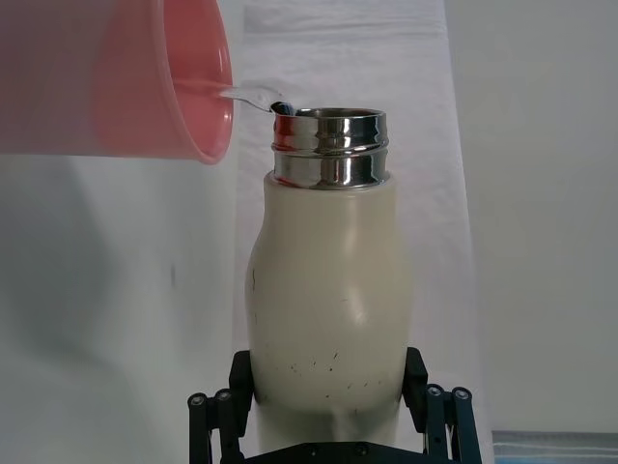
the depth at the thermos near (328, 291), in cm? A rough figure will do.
12 cm, roughly.
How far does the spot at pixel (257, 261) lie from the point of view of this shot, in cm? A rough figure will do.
Approximately 13 cm.
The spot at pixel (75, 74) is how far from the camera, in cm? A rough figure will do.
It's 11 cm away.
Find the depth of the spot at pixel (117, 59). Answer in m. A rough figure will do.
0.10 m, roughly.
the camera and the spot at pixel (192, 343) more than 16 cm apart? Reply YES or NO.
YES
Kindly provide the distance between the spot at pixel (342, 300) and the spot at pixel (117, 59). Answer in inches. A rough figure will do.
4 in or so.
